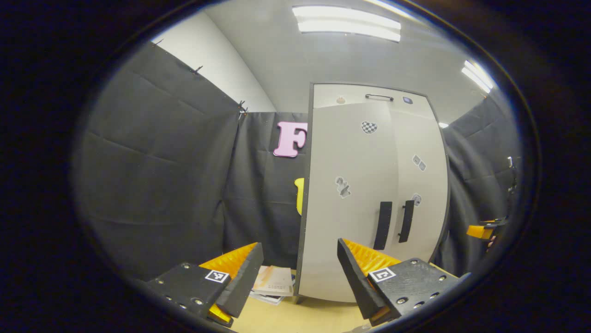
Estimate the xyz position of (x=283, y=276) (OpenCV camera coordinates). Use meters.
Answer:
(-0.061, 0.624, 0.566)

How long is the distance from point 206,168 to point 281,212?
0.58 m

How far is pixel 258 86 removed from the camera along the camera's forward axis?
1.86m

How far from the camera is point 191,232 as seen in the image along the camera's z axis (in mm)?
617

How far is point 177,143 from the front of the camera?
0.61 meters

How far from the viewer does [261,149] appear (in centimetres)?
105.2

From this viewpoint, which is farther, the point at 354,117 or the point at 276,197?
the point at 276,197

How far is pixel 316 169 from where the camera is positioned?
0.44 meters

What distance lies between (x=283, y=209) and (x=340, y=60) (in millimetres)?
2041

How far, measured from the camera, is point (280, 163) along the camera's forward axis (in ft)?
3.35

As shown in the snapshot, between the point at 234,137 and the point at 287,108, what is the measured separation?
6.167ft

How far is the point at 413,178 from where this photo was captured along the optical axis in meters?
0.36

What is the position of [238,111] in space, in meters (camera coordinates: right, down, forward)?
(-0.499, -0.573, 1.145)

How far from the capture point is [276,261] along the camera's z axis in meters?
0.81

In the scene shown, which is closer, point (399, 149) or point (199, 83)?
point (399, 149)

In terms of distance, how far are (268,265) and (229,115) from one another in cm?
130.9

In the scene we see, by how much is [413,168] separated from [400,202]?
13.2 centimetres

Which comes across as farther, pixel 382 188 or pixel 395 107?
pixel 395 107

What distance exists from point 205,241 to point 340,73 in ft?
8.24

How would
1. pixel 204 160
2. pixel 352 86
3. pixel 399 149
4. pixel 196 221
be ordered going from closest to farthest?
pixel 399 149
pixel 352 86
pixel 196 221
pixel 204 160

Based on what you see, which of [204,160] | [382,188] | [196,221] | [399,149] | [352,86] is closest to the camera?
[382,188]

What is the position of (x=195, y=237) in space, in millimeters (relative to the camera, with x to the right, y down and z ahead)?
(-584, 457, 626)

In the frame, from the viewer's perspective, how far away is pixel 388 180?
1.107ft
